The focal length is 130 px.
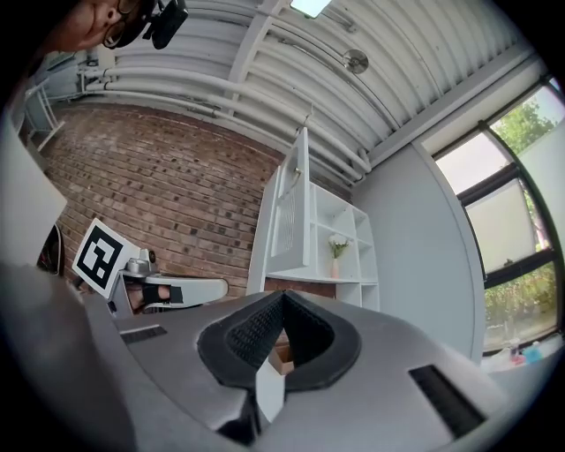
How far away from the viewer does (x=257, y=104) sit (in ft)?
3.851

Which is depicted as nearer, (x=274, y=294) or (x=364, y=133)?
(x=274, y=294)

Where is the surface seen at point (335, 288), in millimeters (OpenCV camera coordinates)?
(462, 575, 1083)

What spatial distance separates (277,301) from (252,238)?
2.697ft

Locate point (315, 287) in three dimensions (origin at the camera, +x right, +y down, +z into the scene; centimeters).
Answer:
(25.7, 50.6, 99.2)

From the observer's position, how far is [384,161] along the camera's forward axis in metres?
1.450

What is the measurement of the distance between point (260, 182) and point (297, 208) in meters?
0.799

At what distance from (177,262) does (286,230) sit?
65.4 centimetres

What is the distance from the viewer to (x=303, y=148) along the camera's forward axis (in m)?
0.504

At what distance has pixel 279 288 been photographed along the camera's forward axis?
33.64 inches

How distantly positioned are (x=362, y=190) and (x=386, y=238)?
793 mm

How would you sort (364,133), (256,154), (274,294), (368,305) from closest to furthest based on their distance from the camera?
(274,294) < (368,305) < (256,154) < (364,133)

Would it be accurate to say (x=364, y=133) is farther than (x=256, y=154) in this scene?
Yes

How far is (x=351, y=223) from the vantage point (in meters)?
1.027

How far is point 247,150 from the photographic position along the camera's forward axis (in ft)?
3.818

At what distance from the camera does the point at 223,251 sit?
2.541 feet

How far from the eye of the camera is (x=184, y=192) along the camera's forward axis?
0.764 meters

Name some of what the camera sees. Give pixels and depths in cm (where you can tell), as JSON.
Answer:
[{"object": "shelves", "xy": [341, 229]}, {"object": "door", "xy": [297, 211], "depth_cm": 40.2}]
